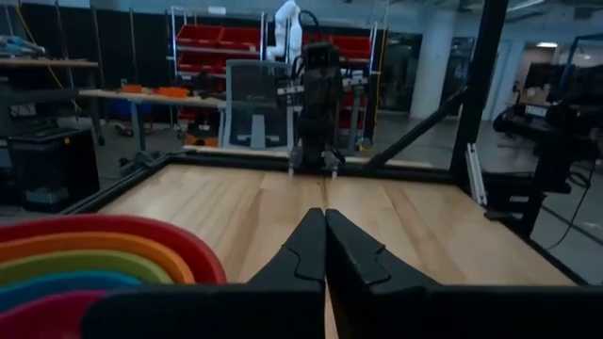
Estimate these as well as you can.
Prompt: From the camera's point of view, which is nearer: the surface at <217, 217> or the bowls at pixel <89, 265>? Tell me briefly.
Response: Looks like the bowls at pixel <89, 265>.

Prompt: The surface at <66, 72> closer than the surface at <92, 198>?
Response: nope

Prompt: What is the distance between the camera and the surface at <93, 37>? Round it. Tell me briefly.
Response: About 3.7 metres from the camera.

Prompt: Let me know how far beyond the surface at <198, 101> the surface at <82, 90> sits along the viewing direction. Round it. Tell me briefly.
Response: Roughly 0.5 metres farther from the camera.

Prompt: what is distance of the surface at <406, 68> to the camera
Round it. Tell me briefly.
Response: Depth: 4.7 metres.

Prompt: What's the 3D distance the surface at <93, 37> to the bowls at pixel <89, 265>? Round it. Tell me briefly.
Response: I'd say 4.5 metres.

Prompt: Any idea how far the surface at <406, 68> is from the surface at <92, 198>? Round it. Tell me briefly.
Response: 4.9 metres

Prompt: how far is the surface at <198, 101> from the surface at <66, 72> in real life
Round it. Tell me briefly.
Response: They're about 1.9 metres apart.

